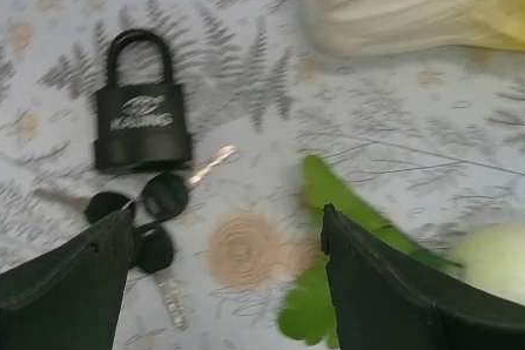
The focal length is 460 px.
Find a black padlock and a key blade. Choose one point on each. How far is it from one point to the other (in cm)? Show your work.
Black padlock: at (142, 133), depth ≈ 25.6 cm
Key blade: at (78, 203), depth ≈ 27.5 cm
Difference across the image ≈ 5.9 cm
Depth difference = 27.5 − 25.6 = 1.9 cm
Total distance = √(difference across the image² + depth difference²) = √(5.9² + 1.9²) = 6.2 cm
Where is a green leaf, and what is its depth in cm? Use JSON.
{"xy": [307, 316], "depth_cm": 26.5}
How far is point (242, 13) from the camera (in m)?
0.300
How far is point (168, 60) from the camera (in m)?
0.278
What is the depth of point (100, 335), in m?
0.114
